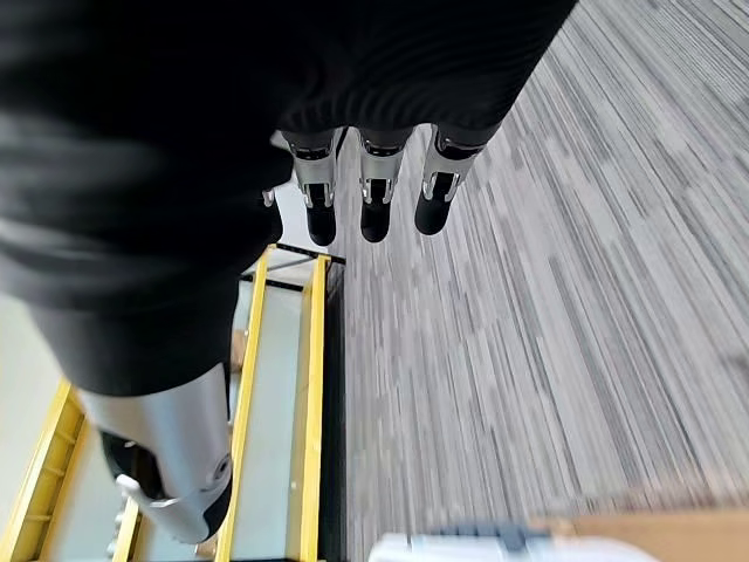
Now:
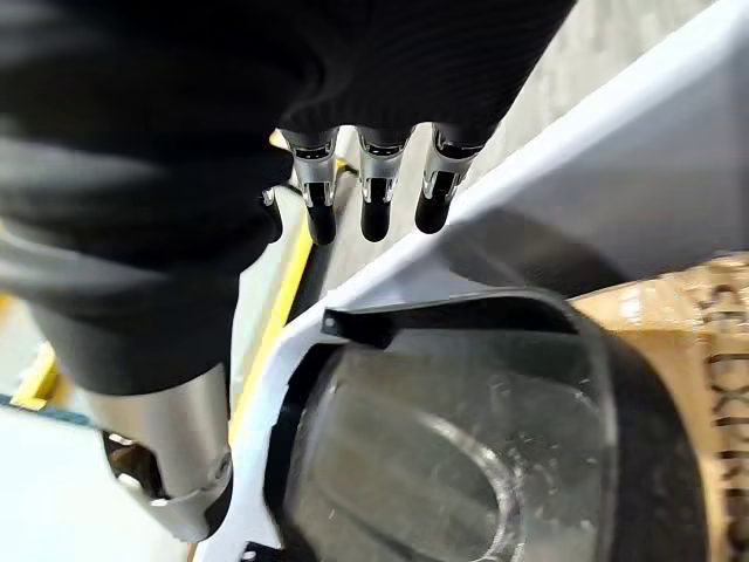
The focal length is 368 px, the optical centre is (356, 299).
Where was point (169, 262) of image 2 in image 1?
on the gripper
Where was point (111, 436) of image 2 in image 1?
on the gripper
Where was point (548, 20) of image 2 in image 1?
on the gripper
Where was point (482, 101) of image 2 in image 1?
on the gripper
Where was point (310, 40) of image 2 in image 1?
on the gripper
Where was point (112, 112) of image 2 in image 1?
on the gripper
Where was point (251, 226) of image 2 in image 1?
on the gripper
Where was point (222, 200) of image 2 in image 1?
on the gripper
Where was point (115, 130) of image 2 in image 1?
on the gripper
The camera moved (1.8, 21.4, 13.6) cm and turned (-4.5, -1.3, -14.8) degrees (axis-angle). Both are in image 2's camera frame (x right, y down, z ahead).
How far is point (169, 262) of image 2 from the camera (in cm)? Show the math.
In image 1: it moves with the camera, so can't triangulate
Estimated depth ≈ 5.7 cm
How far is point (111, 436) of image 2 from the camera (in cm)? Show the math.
In image 1: it moves with the camera, so can't triangulate
Estimated depth ≈ 7.9 cm
